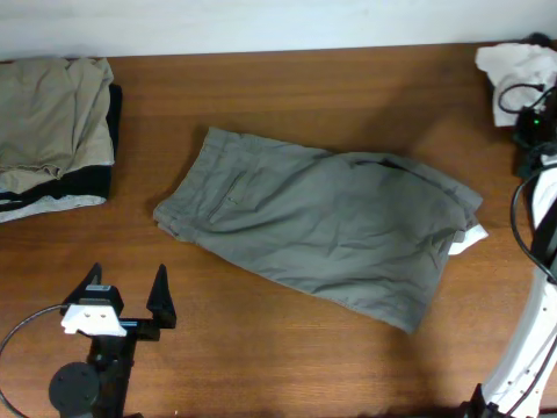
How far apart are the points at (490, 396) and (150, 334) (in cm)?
45.1
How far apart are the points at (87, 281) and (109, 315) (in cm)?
7.2
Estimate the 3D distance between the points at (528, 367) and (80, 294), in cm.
59.2
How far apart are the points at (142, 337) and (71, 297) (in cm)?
11.1
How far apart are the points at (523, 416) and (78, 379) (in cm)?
54.9
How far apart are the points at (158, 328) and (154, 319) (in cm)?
3.1
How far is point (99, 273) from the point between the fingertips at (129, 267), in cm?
4.8
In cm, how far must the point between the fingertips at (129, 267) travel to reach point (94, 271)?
4.9
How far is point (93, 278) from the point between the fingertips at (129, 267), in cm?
5.1
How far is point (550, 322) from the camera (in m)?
0.642
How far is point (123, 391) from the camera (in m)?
0.674
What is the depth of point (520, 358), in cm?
66.2
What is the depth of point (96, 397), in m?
0.592
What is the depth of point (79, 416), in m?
0.578
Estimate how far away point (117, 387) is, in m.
0.668
